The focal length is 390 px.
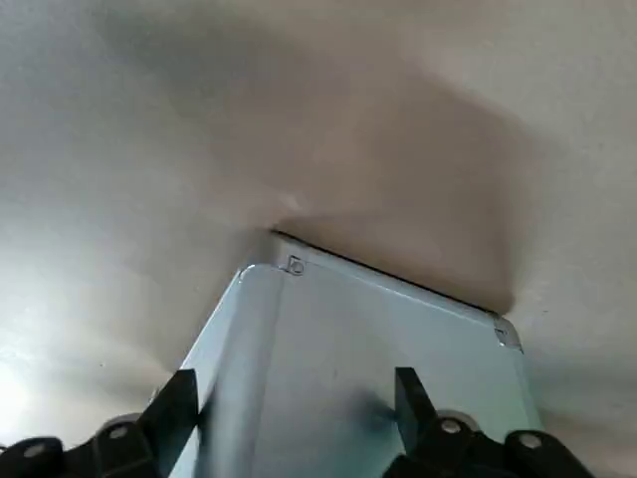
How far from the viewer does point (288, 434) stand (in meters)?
0.126

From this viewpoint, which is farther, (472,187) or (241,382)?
(472,187)

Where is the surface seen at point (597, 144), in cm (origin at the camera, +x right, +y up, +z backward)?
(9.7, 3.3, -13.3)

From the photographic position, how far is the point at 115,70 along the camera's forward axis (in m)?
0.126

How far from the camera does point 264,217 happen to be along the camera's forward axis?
0.175m

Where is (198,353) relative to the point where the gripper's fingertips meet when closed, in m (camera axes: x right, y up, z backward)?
(-0.059, -0.008, -0.057)

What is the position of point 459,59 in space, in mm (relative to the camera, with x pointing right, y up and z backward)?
(42, 55, -115)

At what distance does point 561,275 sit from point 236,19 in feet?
0.608

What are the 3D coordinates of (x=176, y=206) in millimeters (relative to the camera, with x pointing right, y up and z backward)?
(-65, 15, -174)

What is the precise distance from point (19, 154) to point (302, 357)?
0.463 feet

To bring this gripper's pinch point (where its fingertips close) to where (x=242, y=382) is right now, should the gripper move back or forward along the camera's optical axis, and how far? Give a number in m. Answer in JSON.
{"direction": "back", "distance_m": 0.025}

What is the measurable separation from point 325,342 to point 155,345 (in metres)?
0.197

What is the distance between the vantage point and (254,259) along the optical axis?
6.72 inches

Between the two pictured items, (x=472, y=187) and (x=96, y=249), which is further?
(x=96, y=249)

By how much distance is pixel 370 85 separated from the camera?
0.405 feet

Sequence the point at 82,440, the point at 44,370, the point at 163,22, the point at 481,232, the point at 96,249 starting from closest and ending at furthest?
1. the point at 163,22
2. the point at 481,232
3. the point at 96,249
4. the point at 44,370
5. the point at 82,440

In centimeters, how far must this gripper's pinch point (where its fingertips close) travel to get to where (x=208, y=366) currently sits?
3.8

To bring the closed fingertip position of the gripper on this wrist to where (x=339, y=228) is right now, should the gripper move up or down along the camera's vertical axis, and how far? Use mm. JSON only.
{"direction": "up", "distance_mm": 60}

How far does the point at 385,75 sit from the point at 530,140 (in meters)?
0.058

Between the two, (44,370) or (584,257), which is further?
(44,370)

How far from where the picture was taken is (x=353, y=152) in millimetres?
144

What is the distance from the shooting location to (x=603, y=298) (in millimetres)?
204

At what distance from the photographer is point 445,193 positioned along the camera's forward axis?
15.6 centimetres

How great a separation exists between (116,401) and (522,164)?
1.503 ft

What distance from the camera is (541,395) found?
0.317 m

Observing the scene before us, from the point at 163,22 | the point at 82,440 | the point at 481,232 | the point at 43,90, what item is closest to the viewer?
the point at 163,22

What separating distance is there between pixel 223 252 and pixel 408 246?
93 millimetres
